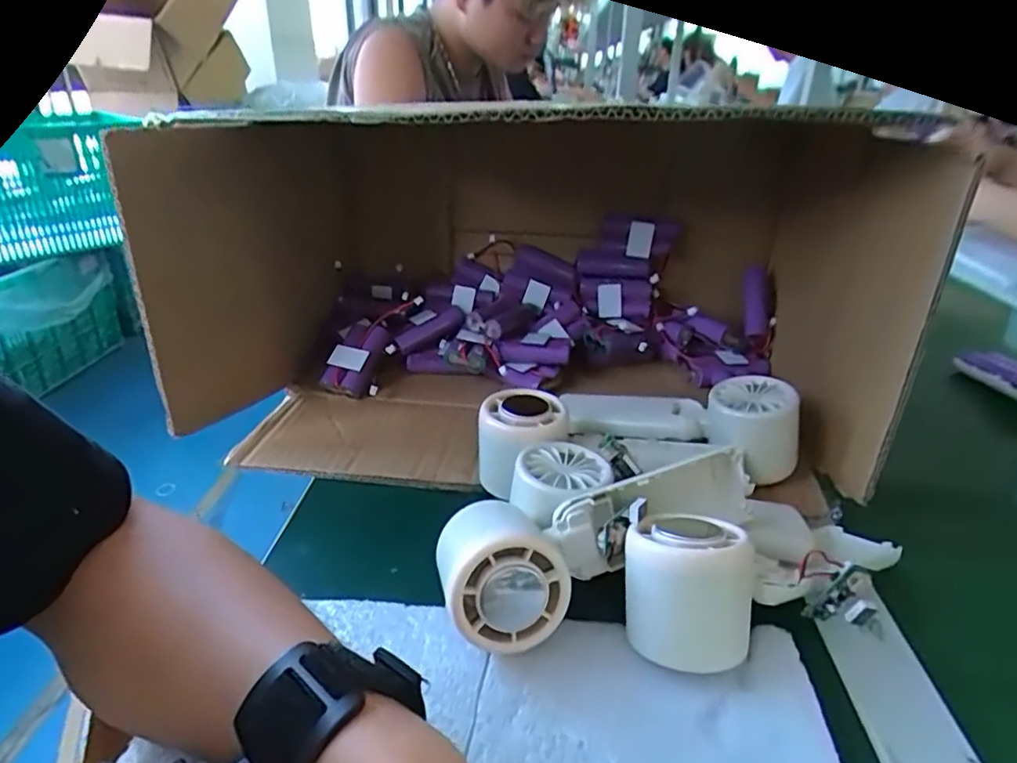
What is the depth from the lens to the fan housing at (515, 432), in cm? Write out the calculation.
Edges: (507, 388), (507, 500)
True span across the view ≈ 7.0 cm
Apparent span = 500 - 388 = 112 px
Focal length ≈ 610 px
Distance = focal length * true span / apparent span = 610 * 7.0 / 112 = 38.1 cm
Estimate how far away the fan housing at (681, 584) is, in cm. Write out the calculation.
Edges: (691, 514), (691, 673)
True span across the view ≈ 7.4 cm
Apparent span = 673 - 514 = 159 px
Distance = focal length * true span / apparent span = 610 * 7.4 / 159 = 28.4 cm
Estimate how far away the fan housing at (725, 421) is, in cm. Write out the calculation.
Edges: (559, 396), (797, 462)
True span across the view ≈ 17.3 cm
Apparent span = sqrt((797 - 559)^2 + (462 - 396)^2) = 247 px
Distance = focal length * true span / apparent span = 610 * 17.3 / 247 = 42.7 cm
